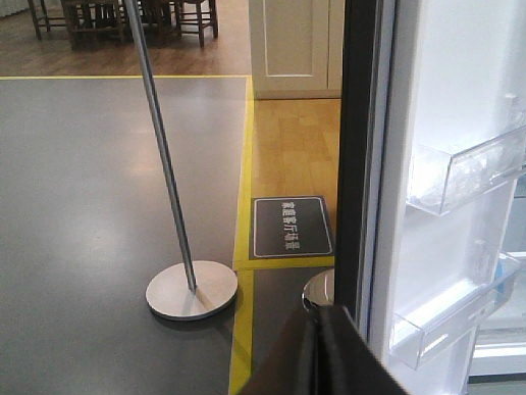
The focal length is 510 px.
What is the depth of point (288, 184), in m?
2.277
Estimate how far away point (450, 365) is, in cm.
107.2
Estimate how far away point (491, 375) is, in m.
1.314
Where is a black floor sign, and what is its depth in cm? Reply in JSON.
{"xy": [292, 228], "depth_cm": 195.6}
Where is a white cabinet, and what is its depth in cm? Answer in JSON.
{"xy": [296, 42], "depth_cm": 324.8}
